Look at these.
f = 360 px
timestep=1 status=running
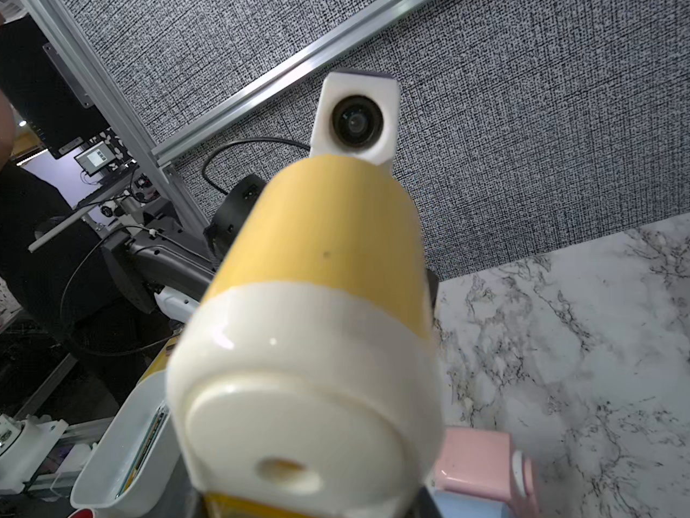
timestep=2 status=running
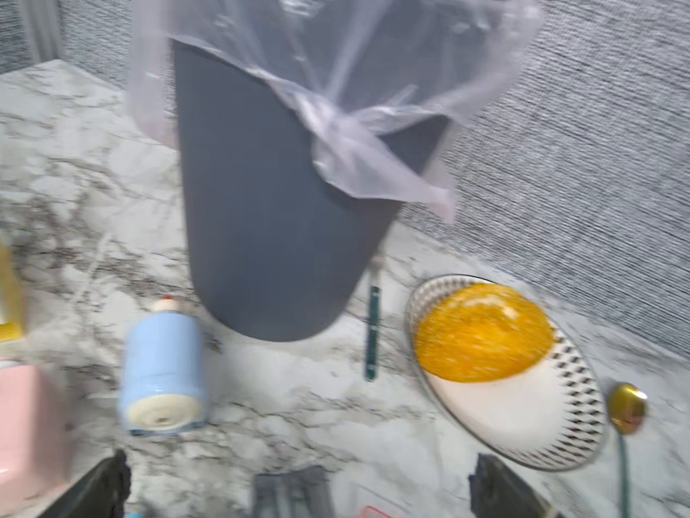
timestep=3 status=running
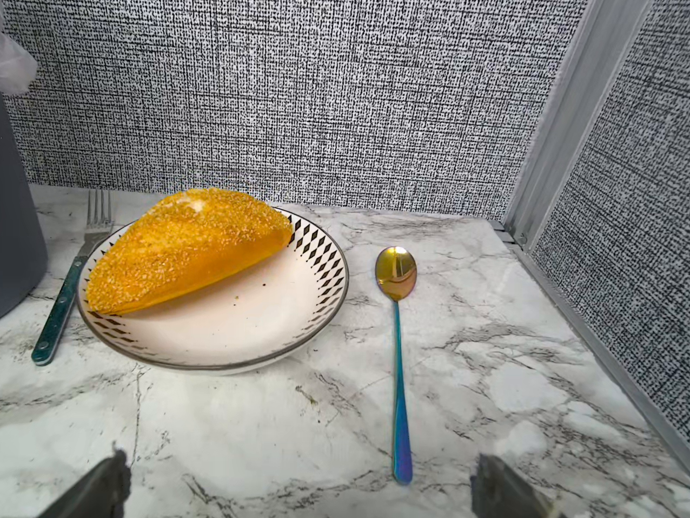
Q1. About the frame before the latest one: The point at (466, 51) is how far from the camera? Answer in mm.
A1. 190

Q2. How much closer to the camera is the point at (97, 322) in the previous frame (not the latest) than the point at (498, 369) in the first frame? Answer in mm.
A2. 162

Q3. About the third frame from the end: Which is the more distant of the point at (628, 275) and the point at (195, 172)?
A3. point at (195, 172)

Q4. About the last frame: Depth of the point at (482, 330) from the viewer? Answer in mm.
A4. 326

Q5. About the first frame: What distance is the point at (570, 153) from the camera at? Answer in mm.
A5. 590

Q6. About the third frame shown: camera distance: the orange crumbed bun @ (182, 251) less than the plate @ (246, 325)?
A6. yes

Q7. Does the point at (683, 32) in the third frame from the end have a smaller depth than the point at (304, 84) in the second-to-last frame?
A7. no

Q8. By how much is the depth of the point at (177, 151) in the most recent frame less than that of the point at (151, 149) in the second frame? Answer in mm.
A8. 78

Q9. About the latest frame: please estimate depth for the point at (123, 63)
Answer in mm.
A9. 393

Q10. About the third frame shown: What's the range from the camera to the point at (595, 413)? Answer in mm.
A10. 272

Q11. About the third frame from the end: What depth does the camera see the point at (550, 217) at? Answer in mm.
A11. 641

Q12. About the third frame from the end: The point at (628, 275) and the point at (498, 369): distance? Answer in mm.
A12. 198

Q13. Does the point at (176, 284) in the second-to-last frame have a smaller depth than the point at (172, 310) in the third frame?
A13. no

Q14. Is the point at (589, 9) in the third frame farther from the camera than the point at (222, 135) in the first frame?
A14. no

